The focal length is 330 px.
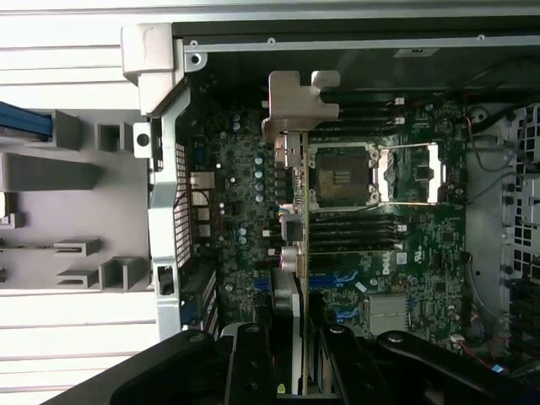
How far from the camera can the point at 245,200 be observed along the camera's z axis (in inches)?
14.52

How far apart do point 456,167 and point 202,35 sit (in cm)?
30.7

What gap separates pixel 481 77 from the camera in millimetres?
295

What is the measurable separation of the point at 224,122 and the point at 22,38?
0.250 m

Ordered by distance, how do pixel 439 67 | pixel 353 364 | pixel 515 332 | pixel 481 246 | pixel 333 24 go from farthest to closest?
pixel 481 246
pixel 515 332
pixel 439 67
pixel 333 24
pixel 353 364

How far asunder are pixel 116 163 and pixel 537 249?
0.477m

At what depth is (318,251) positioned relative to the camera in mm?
371

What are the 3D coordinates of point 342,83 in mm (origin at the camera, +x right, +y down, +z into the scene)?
(73, -123, 330)

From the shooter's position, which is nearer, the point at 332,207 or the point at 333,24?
the point at 333,24

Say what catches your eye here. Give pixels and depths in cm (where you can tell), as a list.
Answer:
- CPU socket [342,175]: 36.7 cm
- gpu [303,237]

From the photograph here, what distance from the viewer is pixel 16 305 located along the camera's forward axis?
15.50 inches

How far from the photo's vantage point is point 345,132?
0.364m

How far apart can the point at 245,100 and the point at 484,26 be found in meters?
0.220

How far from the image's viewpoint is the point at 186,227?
0.323 meters

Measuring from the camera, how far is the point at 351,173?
0.367 meters

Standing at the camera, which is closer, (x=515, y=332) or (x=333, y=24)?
(x=333, y=24)

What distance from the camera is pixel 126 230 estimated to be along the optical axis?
15.11 inches

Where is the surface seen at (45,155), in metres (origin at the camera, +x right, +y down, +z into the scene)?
(-0.255, -0.058, 0.375)
